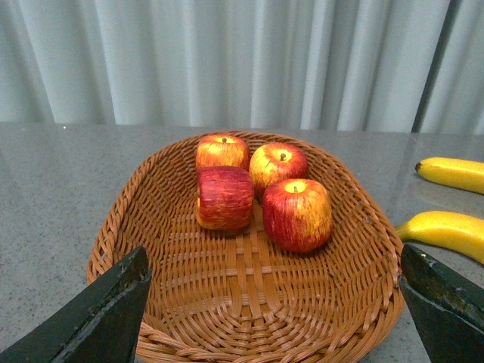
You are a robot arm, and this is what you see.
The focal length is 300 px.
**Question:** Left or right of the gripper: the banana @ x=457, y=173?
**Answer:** In the photo, the banana @ x=457, y=173 is found to the right of the gripper.

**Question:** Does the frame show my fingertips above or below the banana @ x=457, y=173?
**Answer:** The fingertips appear below the banana @ x=457, y=173 in the frame.

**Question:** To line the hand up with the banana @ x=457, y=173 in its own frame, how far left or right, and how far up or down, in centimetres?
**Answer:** To center the banana @ x=457, y=173 on the tool axis, the gripper moves 30 cm right and 13 cm down.

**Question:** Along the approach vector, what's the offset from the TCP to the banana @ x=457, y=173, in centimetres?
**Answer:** Depth-wise, along the approach, the banana @ x=457, y=173 lies in front of the fingers by 30 cm.

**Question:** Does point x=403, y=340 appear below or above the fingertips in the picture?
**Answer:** In the picture, point x=403, y=340 is below the fingertips.

